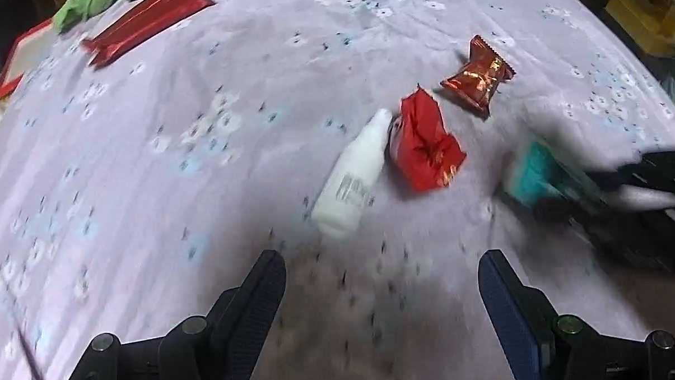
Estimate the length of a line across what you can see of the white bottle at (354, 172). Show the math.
Real size ≈ 2.8 cm
Opposite edges: (335, 164), (376, 181)
Size in pixels = √((376 - 335)² + (181 - 164)²) = 44 px
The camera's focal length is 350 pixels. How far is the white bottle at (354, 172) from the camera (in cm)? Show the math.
Depth = focal length · real size / size in pixels = 350 · 2.8 / 44 = 22.3 cm
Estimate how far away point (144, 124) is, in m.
0.249
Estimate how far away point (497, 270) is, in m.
0.102
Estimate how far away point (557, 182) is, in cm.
20.1
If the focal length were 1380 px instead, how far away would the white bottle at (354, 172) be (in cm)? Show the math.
Depth = focal length · real size / size in pixels = 1380 · 2.8 / 44 = 87.8 cm
